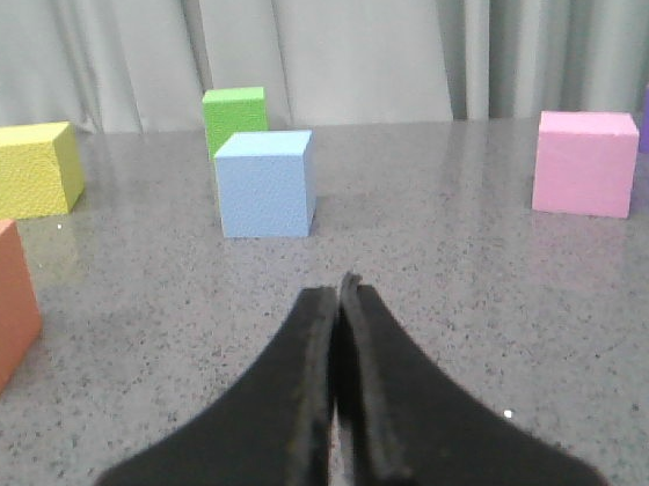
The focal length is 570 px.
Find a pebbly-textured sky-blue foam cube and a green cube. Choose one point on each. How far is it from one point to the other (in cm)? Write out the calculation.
Pebbly-textured sky-blue foam cube: at (263, 168), depth ≈ 37.8 cm
Green cube: at (233, 110), depth ≈ 55.5 cm
Difference in the image plane ≈ 8.2 cm
Depth difference = 55.5 - 37.8 = 17.7 cm
Distance = √(difference in the image plane² + depth difference²) = √(8.2² + 17.7²) = 19.5 cm
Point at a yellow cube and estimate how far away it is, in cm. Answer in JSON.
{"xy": [27, 170], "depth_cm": 43.8}
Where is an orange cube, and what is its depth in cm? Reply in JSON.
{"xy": [1, 310], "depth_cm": 26.3}
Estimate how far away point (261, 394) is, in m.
0.072
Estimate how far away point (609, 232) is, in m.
0.380
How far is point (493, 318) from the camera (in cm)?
29.1
